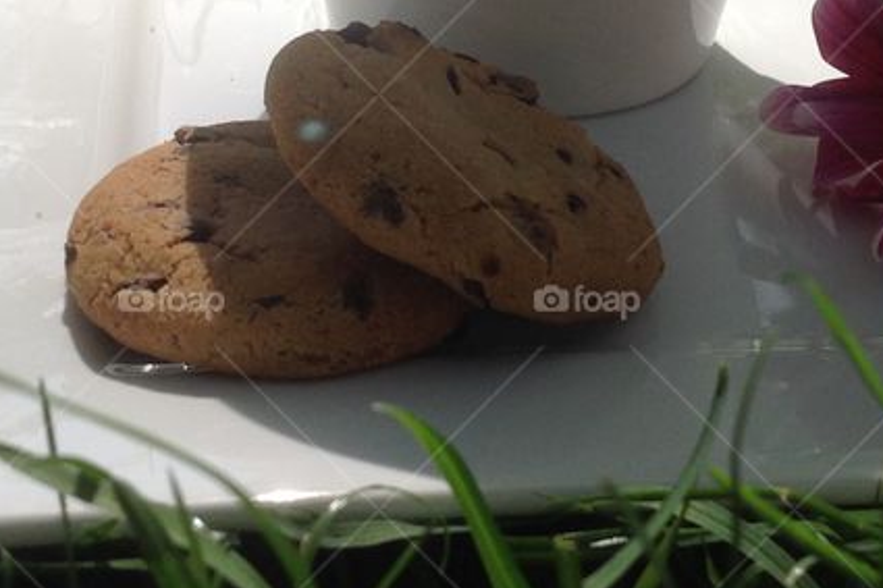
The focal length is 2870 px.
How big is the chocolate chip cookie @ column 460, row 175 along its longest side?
Approximately 5.0 cm
